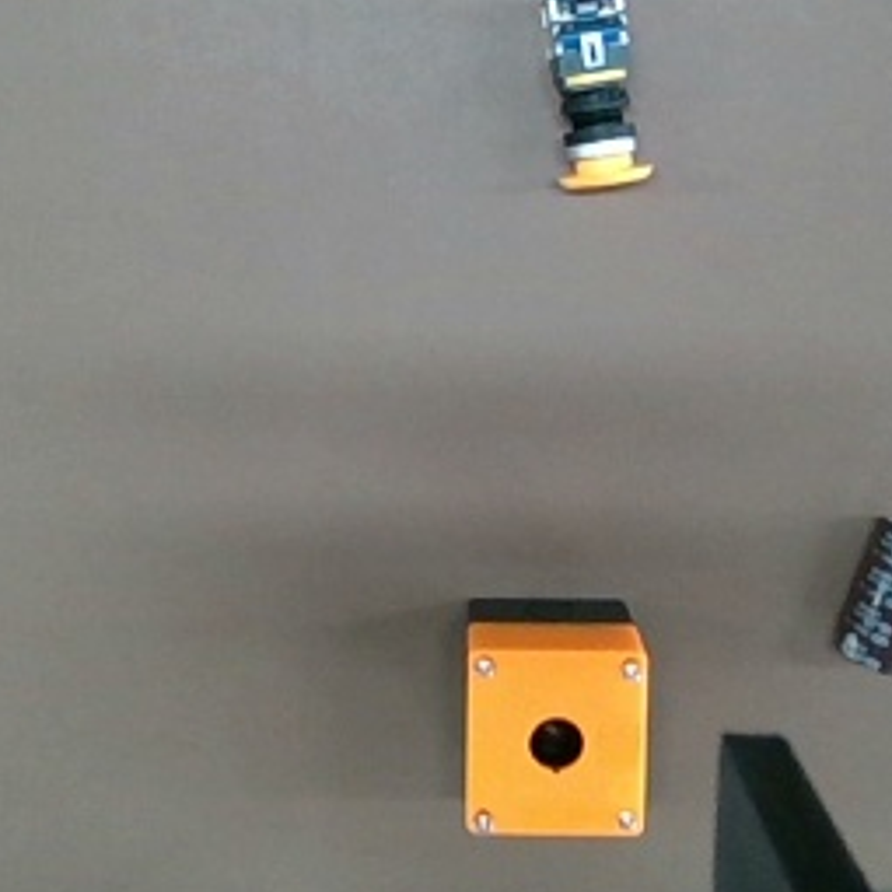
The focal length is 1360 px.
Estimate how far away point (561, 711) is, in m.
0.541
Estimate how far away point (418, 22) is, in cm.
57.5
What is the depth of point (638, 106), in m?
0.576
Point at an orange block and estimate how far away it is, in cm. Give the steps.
Pixel: (557, 669)
Edges: (557, 603), (557, 834)
Size in pixels = 834 - 603 = 231 px
Real size: about 9.3 cm
Depth = focal length * real size / size in pixels = 1360 * 9.3 / 231 = 54.8 cm
